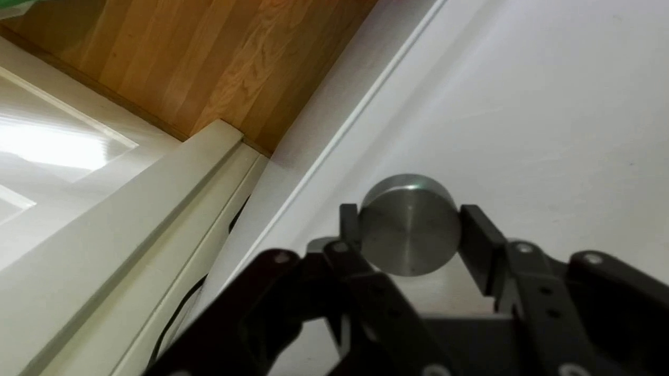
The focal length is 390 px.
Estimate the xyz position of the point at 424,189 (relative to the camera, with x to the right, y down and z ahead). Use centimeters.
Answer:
(3.6, 0.1, 15.5)

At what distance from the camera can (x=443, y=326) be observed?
9.2cm

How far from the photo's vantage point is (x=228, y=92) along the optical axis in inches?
43.04

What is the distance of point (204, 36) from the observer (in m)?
1.034

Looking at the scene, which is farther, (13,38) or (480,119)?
(13,38)

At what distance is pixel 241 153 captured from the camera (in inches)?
41.01

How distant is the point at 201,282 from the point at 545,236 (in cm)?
48.5

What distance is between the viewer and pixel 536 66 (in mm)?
155

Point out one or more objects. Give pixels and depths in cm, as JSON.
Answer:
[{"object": "grey lid", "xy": [410, 240], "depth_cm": 16.3}]

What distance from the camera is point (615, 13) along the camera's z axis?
0.482 feet

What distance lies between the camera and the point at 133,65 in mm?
1071

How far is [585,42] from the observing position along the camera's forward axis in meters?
0.151

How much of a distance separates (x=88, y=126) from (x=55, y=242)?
58.4cm

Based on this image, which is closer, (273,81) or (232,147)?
(232,147)

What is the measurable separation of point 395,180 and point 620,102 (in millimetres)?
97

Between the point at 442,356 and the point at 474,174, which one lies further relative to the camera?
the point at 474,174

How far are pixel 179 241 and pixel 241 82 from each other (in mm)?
598

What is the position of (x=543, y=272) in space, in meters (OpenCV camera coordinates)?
(0.058, 0.024, 0.108)
